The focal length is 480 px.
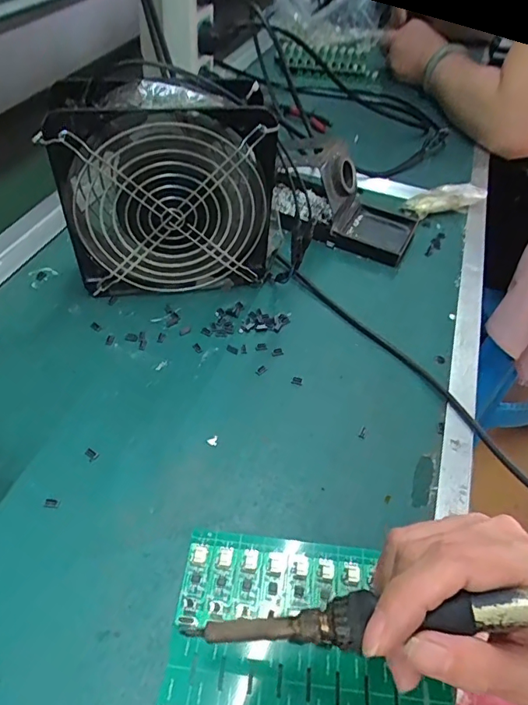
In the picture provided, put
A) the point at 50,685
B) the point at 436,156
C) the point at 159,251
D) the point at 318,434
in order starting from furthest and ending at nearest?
the point at 436,156, the point at 159,251, the point at 318,434, the point at 50,685

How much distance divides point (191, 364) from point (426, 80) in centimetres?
57.6

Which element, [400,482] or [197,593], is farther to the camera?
[400,482]

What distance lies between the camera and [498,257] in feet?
2.689

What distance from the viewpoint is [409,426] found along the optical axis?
0.339 metres

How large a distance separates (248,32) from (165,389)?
21.76 inches

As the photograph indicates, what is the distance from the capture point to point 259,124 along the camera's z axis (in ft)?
1.054

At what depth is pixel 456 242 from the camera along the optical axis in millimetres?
484

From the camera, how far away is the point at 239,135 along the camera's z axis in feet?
1.072

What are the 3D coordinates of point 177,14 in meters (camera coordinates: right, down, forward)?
(-0.085, -0.332, 0.474)

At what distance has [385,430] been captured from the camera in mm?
337

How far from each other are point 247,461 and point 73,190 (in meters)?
0.218

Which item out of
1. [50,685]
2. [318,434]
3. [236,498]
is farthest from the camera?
[318,434]

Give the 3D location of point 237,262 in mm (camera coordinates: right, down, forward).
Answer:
(-21, -74, 397)

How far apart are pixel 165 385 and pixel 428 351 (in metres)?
0.208

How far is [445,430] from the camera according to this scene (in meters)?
0.334

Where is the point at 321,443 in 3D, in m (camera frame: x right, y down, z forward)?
(0.039, 0.062, 0.327)

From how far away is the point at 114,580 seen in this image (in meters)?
0.259

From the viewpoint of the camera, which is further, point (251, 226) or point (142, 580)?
point (251, 226)

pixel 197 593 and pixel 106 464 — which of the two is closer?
pixel 197 593

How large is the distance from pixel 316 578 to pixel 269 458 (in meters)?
0.079

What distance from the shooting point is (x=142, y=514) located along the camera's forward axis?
0.285 metres

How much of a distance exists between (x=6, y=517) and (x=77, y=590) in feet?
0.200
